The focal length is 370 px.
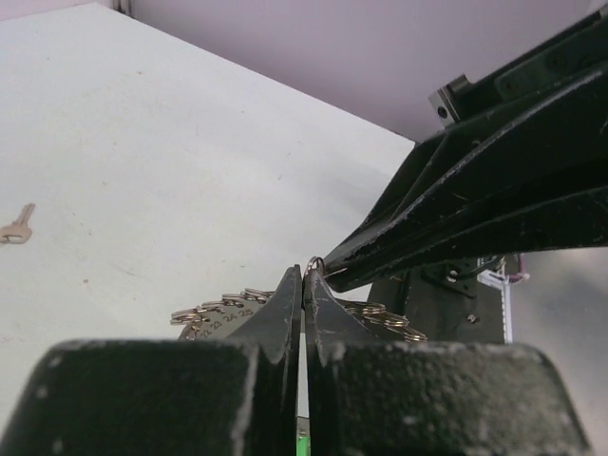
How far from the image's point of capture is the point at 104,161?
444mm

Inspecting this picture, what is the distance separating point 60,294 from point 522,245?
351 mm

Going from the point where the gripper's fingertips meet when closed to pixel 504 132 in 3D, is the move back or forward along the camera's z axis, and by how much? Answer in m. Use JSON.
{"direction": "back", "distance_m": 0.037}

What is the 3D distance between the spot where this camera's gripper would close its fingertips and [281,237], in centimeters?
29.0

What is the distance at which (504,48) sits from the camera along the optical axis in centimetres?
62.0

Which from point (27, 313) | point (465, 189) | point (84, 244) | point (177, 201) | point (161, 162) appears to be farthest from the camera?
point (161, 162)

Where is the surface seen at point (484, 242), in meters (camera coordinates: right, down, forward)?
(0.062, 0.004, 0.129)

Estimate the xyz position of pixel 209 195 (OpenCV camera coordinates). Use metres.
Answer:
(-0.119, -0.043, 0.453)

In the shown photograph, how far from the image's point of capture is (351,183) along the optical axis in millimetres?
548

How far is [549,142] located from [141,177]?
17.03 inches

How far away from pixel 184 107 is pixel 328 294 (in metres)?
0.535

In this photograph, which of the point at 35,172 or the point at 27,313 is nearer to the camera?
the point at 27,313

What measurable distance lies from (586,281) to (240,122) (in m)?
0.570

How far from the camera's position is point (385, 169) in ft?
1.972

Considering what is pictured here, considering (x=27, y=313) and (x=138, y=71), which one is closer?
(x=27, y=313)

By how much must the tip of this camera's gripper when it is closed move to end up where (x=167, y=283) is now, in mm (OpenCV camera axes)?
(-132, 33, 206)

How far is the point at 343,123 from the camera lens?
0.666m

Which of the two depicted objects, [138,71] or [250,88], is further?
[250,88]

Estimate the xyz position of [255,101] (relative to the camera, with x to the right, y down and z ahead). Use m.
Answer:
(-0.090, -0.223, 0.638)

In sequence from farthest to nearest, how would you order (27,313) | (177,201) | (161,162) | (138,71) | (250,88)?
(250,88)
(138,71)
(161,162)
(177,201)
(27,313)

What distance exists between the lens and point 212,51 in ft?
2.625

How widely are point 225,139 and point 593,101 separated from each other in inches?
19.48

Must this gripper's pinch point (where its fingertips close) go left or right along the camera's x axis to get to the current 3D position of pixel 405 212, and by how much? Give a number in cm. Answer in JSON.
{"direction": "right", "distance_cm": 3.8}

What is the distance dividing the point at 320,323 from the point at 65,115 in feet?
1.754

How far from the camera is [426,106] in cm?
72.0

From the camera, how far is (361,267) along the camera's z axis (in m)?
0.151

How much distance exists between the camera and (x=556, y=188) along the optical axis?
0.110 meters
